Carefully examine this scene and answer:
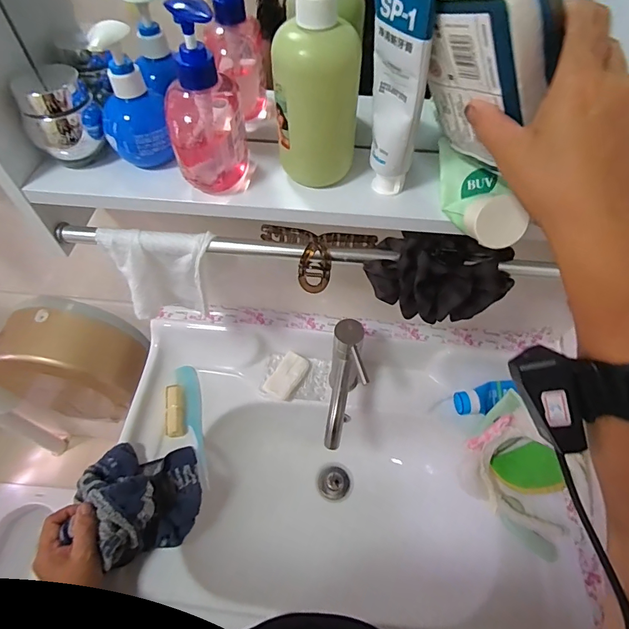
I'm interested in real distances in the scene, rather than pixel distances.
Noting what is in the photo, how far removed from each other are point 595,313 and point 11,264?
0.89 m

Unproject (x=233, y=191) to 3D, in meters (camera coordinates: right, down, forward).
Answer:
(-0.078, -0.118, 0.396)

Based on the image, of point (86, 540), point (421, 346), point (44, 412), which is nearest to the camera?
point (86, 540)

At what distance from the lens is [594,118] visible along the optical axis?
0.750ft

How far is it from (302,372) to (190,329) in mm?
215

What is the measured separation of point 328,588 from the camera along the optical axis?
2.496ft

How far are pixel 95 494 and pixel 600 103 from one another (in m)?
0.66

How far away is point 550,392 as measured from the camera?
265 millimetres

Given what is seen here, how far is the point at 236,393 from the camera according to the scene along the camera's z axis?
73.3 centimetres

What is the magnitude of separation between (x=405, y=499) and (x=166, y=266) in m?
0.59

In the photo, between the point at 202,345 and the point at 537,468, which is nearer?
the point at 537,468

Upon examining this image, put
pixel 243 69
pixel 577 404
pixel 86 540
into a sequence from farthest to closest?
pixel 86 540, pixel 243 69, pixel 577 404

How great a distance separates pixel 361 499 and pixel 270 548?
0.20m

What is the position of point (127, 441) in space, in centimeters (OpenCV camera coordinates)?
(-30.0, 20.4, 66.1)

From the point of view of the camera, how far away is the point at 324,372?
75.4cm

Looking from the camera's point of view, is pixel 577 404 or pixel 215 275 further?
pixel 215 275

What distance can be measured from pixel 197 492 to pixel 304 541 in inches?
10.51

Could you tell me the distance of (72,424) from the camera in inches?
59.98

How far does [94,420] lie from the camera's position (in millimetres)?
1543

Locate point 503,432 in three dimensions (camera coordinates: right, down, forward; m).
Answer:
(0.286, 0.178, 0.626)

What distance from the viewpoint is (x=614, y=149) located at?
0.750 feet

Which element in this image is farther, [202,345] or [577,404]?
[202,345]

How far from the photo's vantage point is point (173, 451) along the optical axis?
2.223ft
